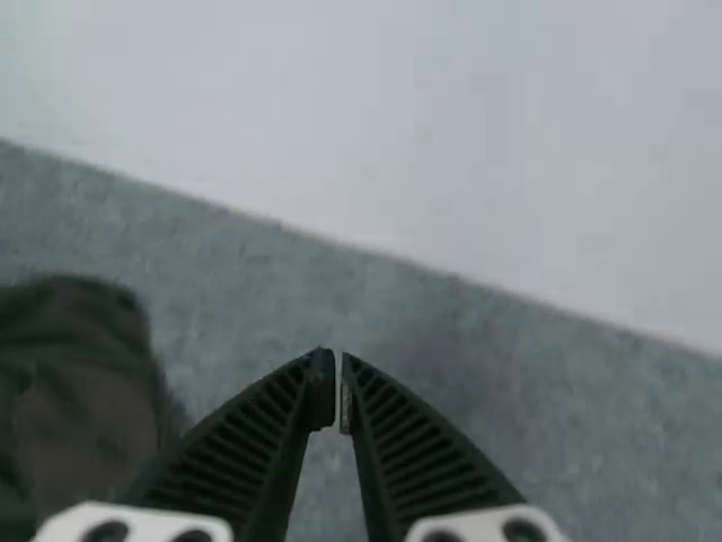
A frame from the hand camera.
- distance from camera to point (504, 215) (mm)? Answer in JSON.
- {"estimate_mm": 364}
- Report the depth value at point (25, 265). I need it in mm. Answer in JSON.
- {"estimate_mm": 303}
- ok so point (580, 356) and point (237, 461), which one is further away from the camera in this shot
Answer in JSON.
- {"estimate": "point (580, 356)"}
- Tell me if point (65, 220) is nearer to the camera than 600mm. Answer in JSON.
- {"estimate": true}
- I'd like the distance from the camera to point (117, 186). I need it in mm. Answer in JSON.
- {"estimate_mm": 348}
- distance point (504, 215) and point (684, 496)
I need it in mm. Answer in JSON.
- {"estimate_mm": 239}
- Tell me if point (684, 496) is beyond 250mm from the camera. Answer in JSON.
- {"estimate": true}
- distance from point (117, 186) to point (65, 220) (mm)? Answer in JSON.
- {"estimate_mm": 41}
